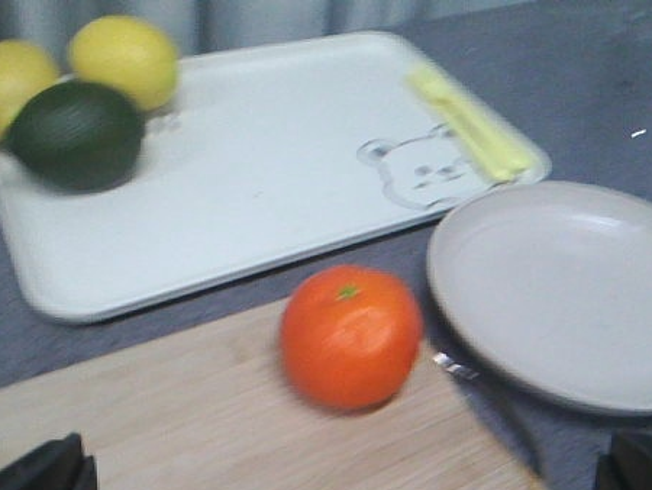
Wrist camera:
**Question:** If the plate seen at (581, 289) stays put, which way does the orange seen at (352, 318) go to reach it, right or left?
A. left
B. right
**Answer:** B

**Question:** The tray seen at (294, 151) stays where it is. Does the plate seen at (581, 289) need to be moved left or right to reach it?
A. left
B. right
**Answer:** A

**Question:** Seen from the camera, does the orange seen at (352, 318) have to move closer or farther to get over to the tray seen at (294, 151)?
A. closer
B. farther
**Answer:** B

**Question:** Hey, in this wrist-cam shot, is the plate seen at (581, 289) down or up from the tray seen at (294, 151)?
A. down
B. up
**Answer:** A

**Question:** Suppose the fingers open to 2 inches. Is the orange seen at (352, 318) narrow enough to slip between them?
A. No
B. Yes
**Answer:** A

